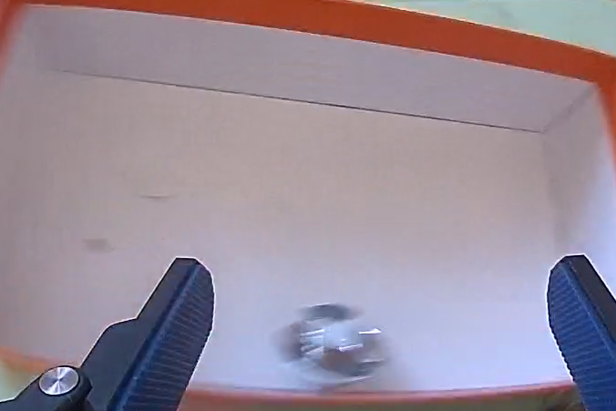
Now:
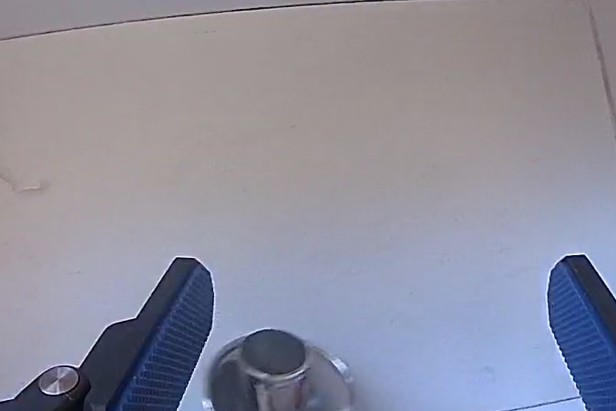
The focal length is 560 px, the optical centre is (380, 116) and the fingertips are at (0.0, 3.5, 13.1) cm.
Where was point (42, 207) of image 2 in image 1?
[154, 213]
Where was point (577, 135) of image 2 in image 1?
[529, 227]
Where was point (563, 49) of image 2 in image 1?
[526, 168]
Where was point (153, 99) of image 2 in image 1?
[255, 158]
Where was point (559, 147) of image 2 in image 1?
[521, 230]
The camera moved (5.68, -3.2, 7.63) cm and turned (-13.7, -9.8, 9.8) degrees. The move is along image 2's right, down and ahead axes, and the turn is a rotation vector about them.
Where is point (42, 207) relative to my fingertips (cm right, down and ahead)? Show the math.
In image 1: (154, 213)
Lens distortion: too large to triangulate
Depth ≈ 15.1 cm
Right of the camera ≈ -10.6 cm
Down from the camera ≈ 2.8 cm
Offset = (right, down, depth) - fingertips = (-10.6, 2.8, 15.1) - (0.0, 3.5, 13.1) = (-10.6, -0.7, 2.0) cm
Would closing now pinch that exact spot? no
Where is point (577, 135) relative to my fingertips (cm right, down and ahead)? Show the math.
In image 1: (529, 227)
Lens distortion: small
With the camera's turn undone = (529, 227) rotated by (13.7, 9.8, -9.8) degrees = (641, 58)
Parallax in y = 58 - 135 = -77 px
Pixels from centre = 58 - 116 = -58 px
Depth = (focal length × move down - pixels from centre × move ahead) / parallax = (560 × (-3.2) - (-58) × 7.63) / (-77) = (-1792 - (-442.54)) / (-77) = -1349.46 / (-77) = 17.5 cm
Right of the camera ≈ 6.4 cm
Down from the camera ≈ 0.6 cm
Offset = (right, down, depth) - fingertips = (6.4, 0.6, 17.5) - (0.0, 3.5, 13.1) = (6.4, -2.9, 4.4) cm
Would closing now pinch that exact spot? no
